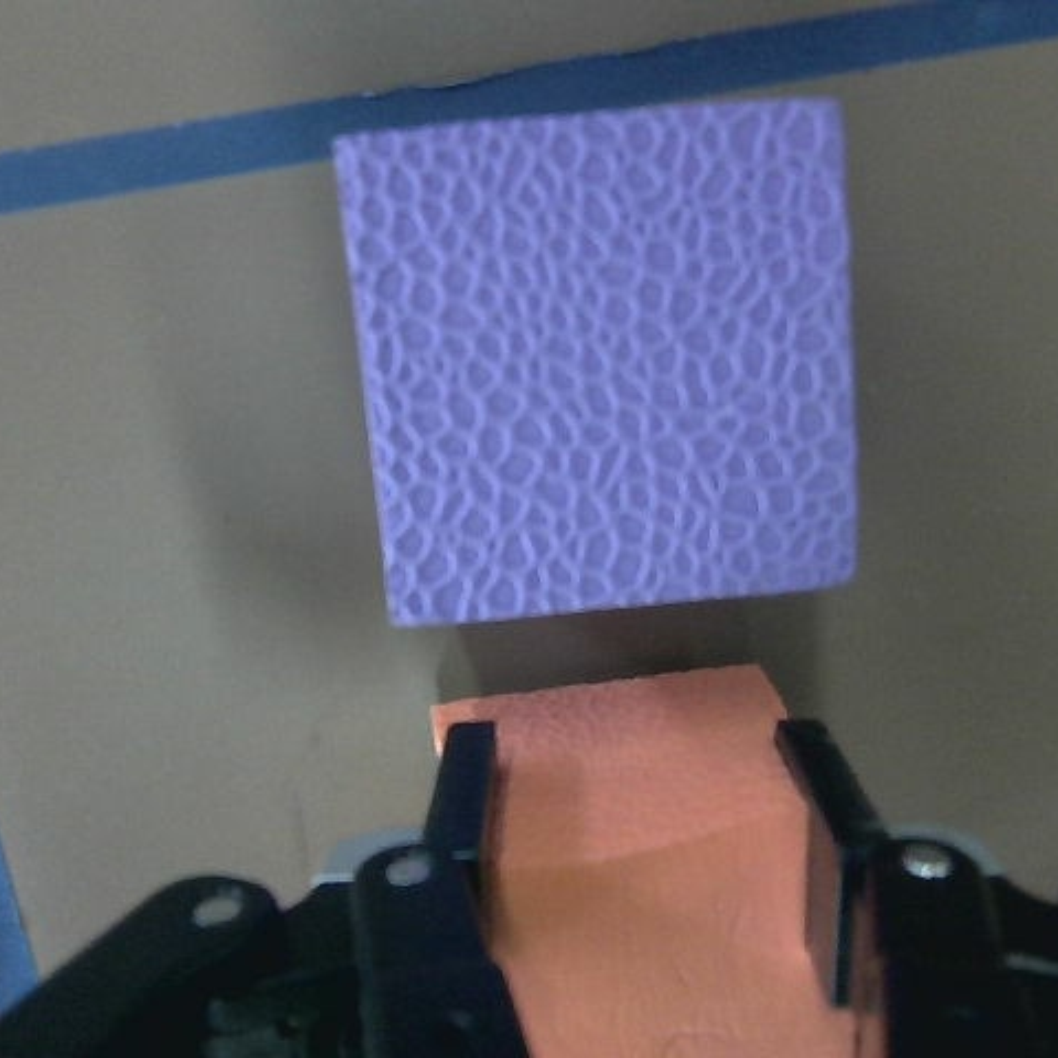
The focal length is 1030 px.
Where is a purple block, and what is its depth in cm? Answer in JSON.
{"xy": [605, 355], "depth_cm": 12.3}
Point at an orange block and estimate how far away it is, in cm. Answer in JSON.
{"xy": [627, 862], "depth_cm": 13.2}
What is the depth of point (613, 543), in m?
0.126
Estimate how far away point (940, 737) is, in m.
0.204
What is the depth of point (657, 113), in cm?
11.9
